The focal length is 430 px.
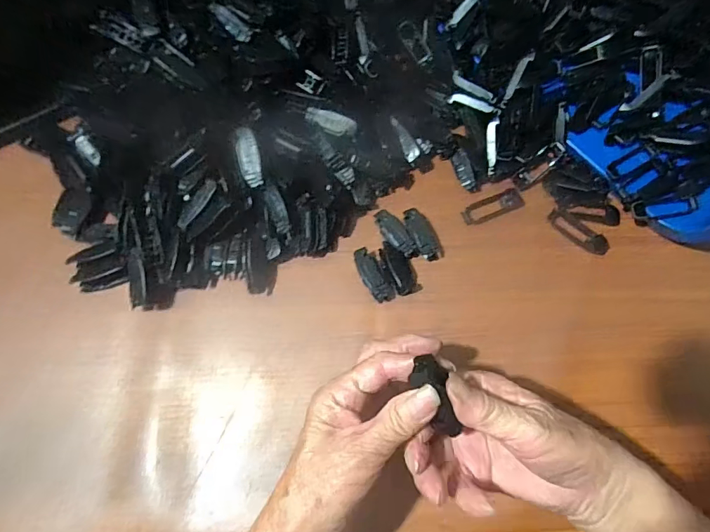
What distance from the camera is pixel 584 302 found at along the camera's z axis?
36.9 centimetres

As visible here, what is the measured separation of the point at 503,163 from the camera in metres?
0.393

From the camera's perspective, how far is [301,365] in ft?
1.214

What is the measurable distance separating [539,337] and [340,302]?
0.579 ft

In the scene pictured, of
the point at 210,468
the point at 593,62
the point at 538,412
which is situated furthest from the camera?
the point at 593,62

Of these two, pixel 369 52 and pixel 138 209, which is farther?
pixel 369 52

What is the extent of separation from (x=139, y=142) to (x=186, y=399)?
0.217 m

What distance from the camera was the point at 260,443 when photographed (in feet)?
1.151

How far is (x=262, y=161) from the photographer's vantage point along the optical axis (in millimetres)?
375

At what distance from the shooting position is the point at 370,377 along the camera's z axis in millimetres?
257

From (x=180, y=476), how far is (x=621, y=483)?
1.020 ft

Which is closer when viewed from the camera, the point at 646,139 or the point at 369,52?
the point at 646,139

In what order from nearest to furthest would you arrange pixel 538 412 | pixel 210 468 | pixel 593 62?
pixel 538 412
pixel 210 468
pixel 593 62

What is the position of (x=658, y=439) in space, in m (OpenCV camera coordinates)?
(0.246, 0.140, 0.329)

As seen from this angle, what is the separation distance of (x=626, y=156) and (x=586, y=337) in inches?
6.84

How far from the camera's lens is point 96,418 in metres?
0.374

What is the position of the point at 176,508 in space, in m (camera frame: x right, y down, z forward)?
(-0.133, 0.183, 0.341)

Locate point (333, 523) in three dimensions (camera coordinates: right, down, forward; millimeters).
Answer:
(-10, 134, 227)

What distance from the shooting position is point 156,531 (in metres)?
0.338

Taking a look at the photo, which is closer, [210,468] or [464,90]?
[210,468]

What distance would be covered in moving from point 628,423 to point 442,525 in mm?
170

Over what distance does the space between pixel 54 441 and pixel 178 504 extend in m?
0.118

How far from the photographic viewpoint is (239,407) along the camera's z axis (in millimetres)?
364
